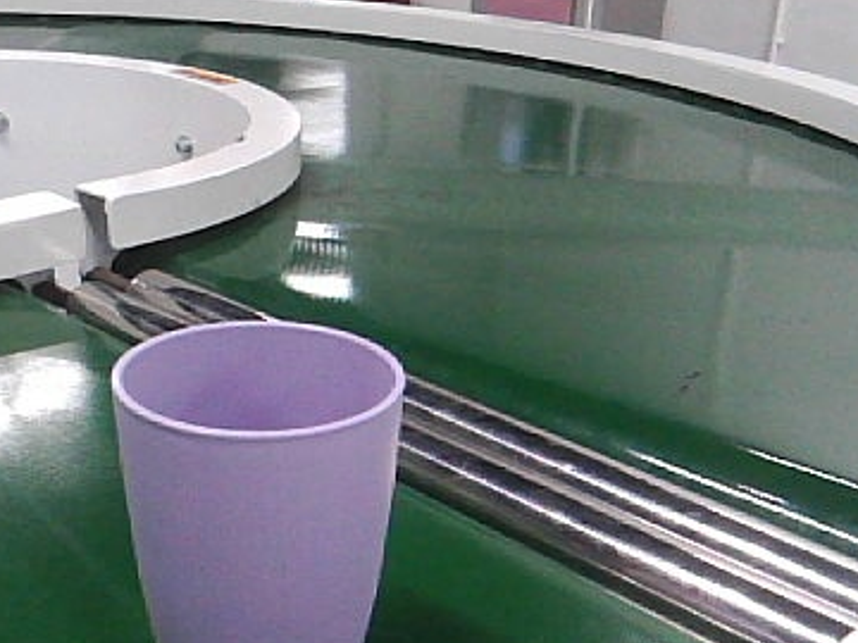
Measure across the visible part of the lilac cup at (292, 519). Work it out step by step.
Physical size ≈ 6.7 cm
Edges: (132, 539), (390, 507)
Size in the image = √((390 − 132)² + (539 − 507)²) = 260 px
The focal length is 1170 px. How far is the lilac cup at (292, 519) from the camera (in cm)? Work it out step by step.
Depth = focal length × physical size / size in the image = 1170 × 6.7 / 260 = 30.1 cm
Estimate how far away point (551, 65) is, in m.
1.364
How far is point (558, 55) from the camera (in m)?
1.359
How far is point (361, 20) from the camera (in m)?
1.502
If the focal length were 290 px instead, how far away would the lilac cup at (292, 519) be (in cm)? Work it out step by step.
Depth = focal length × physical size / size in the image = 290 × 6.7 / 260 = 7.5 cm
